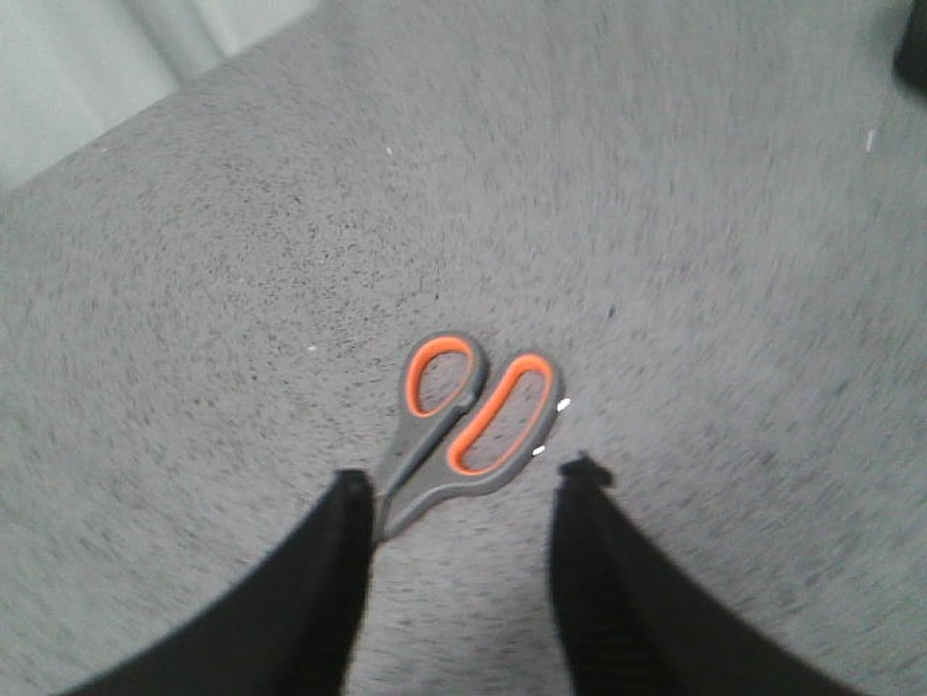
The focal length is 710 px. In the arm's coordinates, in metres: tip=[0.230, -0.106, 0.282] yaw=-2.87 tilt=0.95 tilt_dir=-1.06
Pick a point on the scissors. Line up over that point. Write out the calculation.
Scissors: pixel (420, 453)
Spot straight below the gripper: (598, 659)
Error right in the picture ≈ -0.071 m
Error up in the picture ≈ 0.083 m
Picture right, in the arm's axes = (cos(yaw), sin(yaw)) = (cos(-2.87), sin(-2.87)) = (-0.963, -0.268)
Picture up, in the arm's axes = (-sin(yaw), cos(yaw)) = (0.268, -0.963)
Move = error right × picture right + error up × picture up = -0.071 × (-0.963, -0.268) + 0.083 × (0.268, -0.963) = (0.091, -0.061) m
Goal = tip + move = (0.230, -0.106) + (0.091, -0.061) = (0.321, -0.167) m
Length of the move = √(0.091² + (-0.061)²) = 0.110 m
Lined up to begin with (within 0.02 m)? 0.110 ≥ 0.02, so no
